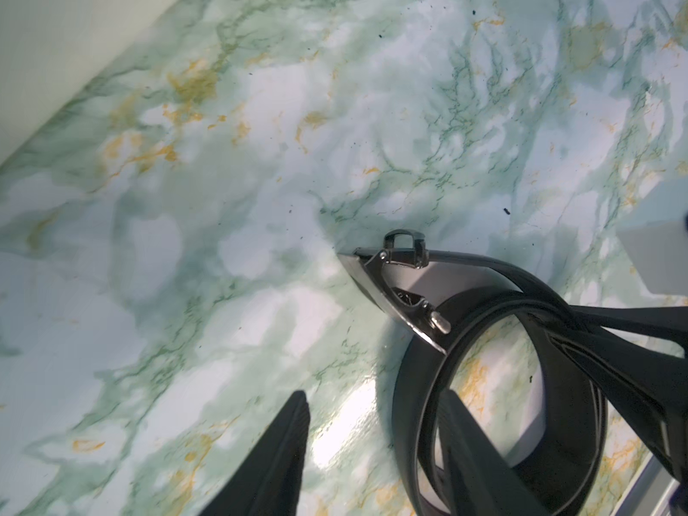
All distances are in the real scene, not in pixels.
the spot at pixel 29,38 distance from the spot at pixel 187,351	147 millimeters
straight-line distance the spot at pixel 43,167 to the spot at pixel 673,54	441 millimeters
distance from the spot at pixel 158,435 to the spot at pixel 191,153	134 millimeters
range to the spot at pixel 29,38	133 millimeters
